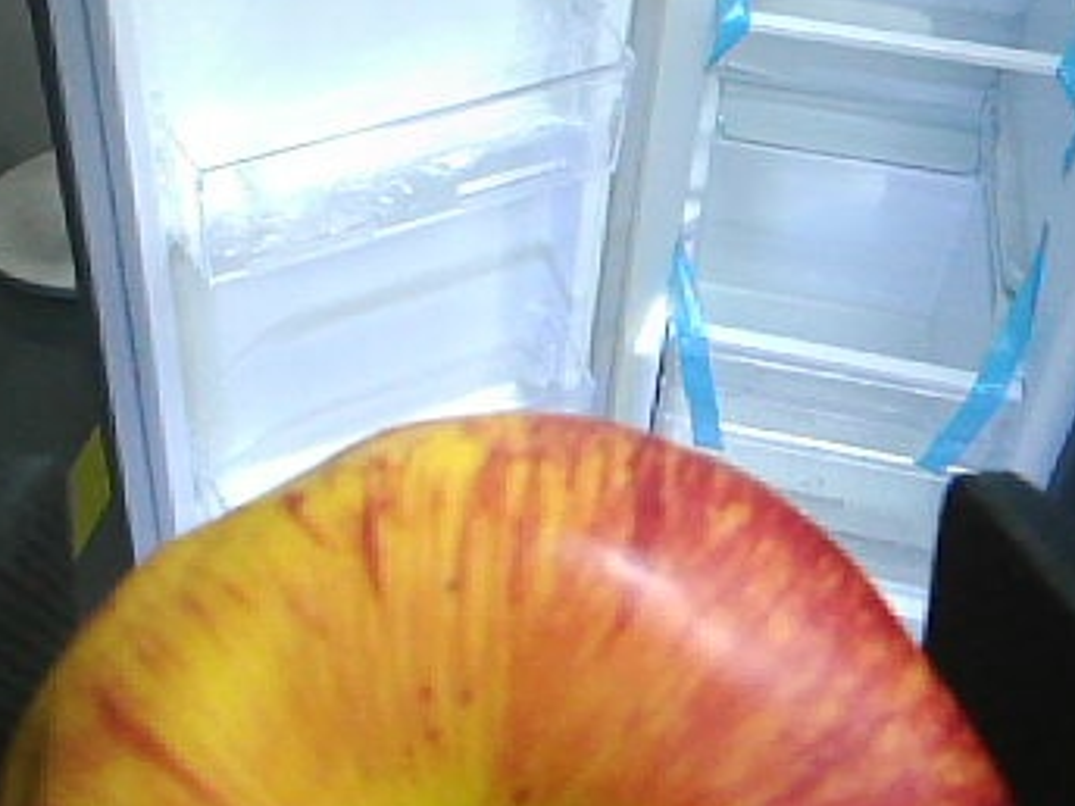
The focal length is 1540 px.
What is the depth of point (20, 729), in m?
0.10
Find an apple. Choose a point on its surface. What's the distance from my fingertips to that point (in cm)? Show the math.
Where the fingertips would meet: pixel (513, 577), depth ≈ 12.0 cm
Apple: pixel (520, 701), depth ≈ 8.8 cm
Forward = object depth − fingertip depth = 8.8 − 12.0 = -3.2 cm
Right of the fingertips ≈ 0.0 cm
Down from the fingertips ≈ -0.1 cm
Total distance = √(forward² + right² + down²) = √((-3.2)² + 0.0² + (-0.1)²) = 3.2 cm
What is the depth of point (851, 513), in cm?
141.5
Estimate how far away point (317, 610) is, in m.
0.09
